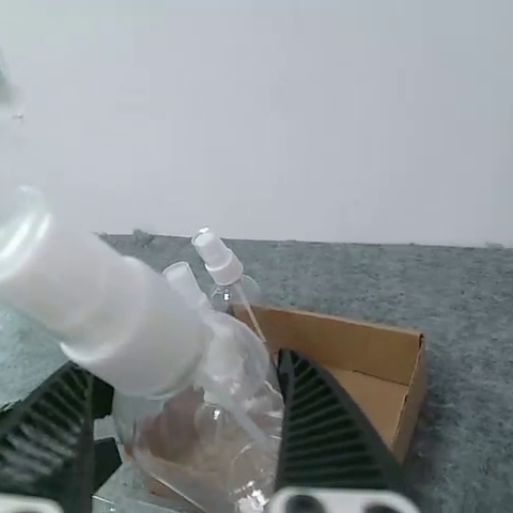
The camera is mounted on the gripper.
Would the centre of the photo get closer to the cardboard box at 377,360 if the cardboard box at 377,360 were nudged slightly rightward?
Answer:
no
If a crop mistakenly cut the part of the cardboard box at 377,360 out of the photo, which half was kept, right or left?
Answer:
left
